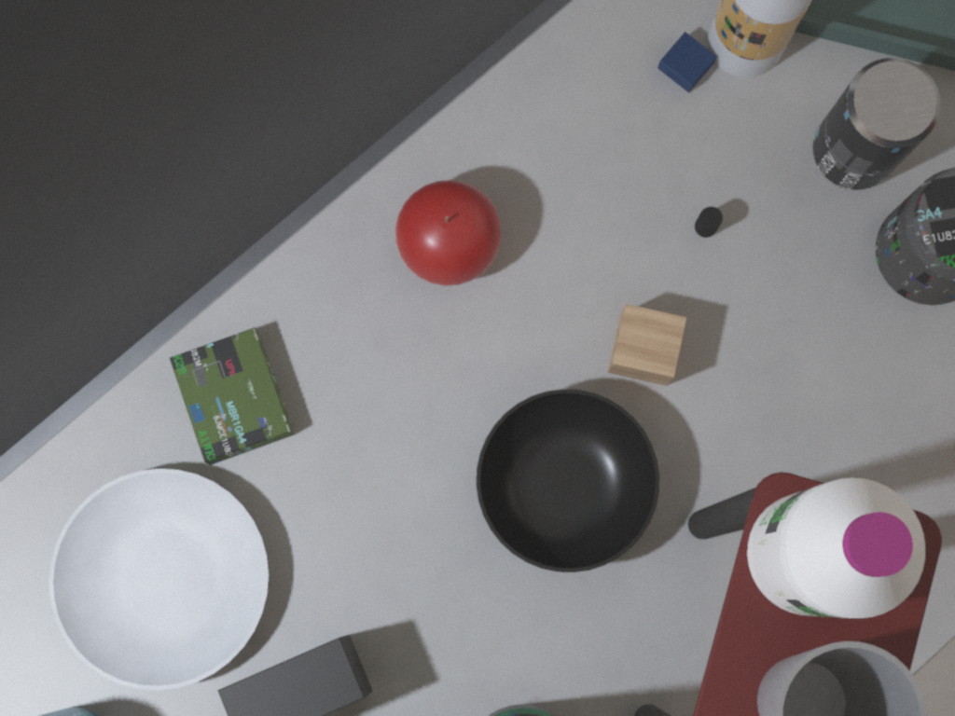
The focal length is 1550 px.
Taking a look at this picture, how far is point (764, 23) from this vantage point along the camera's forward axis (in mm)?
1103

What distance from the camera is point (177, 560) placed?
115.4cm

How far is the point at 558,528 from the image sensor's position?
1157 mm

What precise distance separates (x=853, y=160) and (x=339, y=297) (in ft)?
1.31

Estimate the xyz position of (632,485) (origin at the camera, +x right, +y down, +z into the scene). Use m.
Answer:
(0.115, 0.095, 1.150)

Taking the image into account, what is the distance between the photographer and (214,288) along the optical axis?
70.97 inches

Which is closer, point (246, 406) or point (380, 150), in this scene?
point (246, 406)

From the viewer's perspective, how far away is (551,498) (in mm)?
1161

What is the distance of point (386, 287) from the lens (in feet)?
3.90

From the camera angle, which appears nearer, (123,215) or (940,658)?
(123,215)

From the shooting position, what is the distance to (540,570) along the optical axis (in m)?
1.16

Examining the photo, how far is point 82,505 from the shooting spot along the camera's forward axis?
1134mm

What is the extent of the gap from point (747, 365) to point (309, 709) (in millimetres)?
415

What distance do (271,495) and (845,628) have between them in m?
0.47

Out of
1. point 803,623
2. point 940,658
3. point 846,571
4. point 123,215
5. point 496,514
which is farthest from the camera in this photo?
point 940,658

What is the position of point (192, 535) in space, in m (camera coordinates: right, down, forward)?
(-0.213, 0.133, 1.157)

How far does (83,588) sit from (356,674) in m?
0.22
